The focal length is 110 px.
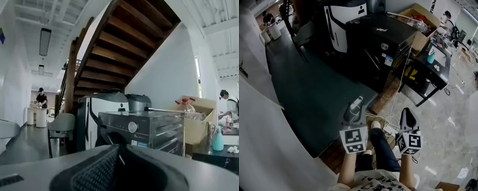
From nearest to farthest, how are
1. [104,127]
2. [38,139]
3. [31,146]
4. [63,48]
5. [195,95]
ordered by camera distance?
[104,127] → [195,95] → [31,146] → [38,139] → [63,48]

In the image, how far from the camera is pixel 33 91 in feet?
14.88

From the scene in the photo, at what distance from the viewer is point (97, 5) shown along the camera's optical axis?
4.314ft

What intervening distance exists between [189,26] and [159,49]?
2.477ft

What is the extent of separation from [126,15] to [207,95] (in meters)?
2.03

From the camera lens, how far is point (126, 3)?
1276mm

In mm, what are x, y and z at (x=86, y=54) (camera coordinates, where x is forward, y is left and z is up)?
(1733, 559, 702)

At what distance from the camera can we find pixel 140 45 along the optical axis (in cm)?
198.4

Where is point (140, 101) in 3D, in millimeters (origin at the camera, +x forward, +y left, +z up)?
(1833, -351, -106)

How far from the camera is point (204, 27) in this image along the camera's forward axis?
1.83 metres

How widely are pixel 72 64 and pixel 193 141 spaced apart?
2.38 meters

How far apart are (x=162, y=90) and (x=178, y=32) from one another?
1.20 meters

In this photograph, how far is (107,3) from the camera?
1.30 m

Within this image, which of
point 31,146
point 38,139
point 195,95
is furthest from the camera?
point 38,139

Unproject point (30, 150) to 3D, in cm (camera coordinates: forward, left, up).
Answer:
(161.6, 170.0, -106.0)

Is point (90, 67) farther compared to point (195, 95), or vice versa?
point (90, 67)

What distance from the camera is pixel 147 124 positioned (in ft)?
1.84

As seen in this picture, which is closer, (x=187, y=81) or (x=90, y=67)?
(x=187, y=81)

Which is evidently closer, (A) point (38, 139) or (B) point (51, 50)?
(A) point (38, 139)

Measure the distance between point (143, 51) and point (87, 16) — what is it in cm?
128.1

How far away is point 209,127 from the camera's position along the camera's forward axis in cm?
93.5

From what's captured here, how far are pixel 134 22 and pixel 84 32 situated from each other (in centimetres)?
92.4

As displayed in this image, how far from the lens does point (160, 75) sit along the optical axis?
2.07 meters
